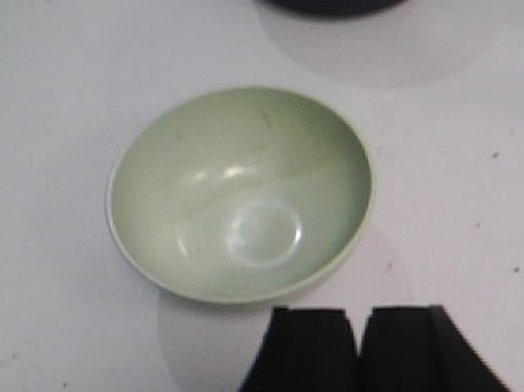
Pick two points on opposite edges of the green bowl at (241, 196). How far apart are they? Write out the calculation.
Physical span ≈ 13.5 cm
Opposite edges: (109, 195), (371, 195)
Span in pixels = 371 − 109 = 262 px
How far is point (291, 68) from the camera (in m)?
0.470
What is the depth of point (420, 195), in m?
0.411
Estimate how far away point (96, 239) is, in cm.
39.3
